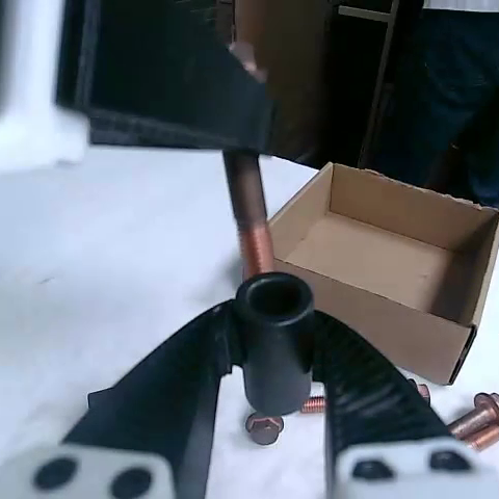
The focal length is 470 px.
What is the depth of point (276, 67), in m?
1.281
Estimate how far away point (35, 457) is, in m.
0.075
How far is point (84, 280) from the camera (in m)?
0.344
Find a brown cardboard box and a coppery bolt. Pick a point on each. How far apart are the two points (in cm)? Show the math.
Brown cardboard box: pixel (393, 255), depth ≈ 39.7 cm
Coppery bolt: pixel (264, 428), depth ≈ 24.5 cm
Gap in the image plane ≈ 13.4 cm
Depth gap = 39.7 - 24.5 = 15.2 cm
Distance = √(gap in the image plane² + depth gap²) = √(13.4² + 15.2²) = 20.3 cm
